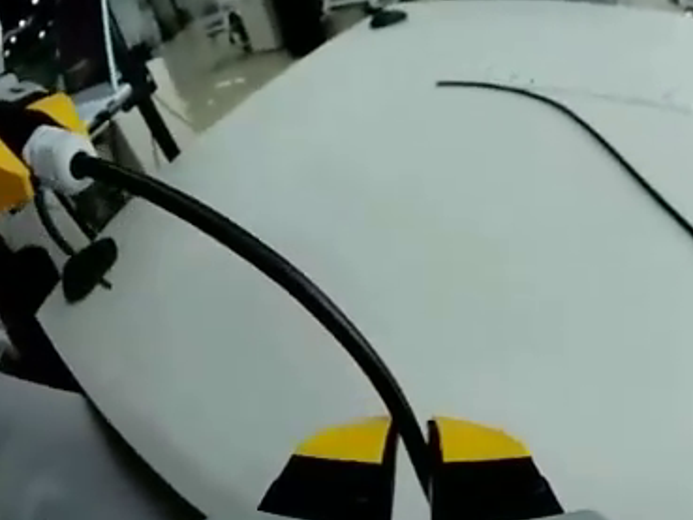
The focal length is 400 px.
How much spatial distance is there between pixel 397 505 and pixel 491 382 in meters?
0.096

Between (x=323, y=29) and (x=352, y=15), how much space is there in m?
0.350

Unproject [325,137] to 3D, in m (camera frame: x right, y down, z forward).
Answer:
(-0.029, -0.159, 0.504)

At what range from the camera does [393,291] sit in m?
0.301

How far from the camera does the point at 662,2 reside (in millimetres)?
1879

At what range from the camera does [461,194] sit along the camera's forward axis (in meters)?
0.354

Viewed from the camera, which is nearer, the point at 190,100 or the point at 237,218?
the point at 237,218

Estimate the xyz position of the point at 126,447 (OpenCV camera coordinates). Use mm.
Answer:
(-190, 160, 273)

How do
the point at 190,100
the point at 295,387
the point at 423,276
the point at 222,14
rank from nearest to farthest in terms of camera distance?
the point at 295,387, the point at 423,276, the point at 190,100, the point at 222,14

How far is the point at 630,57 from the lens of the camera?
0.470 metres

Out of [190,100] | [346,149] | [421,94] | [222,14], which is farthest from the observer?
[222,14]

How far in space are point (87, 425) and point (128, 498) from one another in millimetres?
94

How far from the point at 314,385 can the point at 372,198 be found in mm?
198

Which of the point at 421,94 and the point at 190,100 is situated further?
the point at 190,100

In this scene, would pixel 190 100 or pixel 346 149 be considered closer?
pixel 346 149

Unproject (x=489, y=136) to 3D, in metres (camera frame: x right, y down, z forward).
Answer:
(0.157, -0.138, 0.407)

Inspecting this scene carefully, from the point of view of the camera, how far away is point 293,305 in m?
0.321

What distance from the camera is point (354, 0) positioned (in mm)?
2549

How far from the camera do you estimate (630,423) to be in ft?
0.574

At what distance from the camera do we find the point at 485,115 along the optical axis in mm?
440

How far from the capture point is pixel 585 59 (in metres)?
0.494

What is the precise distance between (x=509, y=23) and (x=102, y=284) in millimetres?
876

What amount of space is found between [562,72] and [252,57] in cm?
408.7
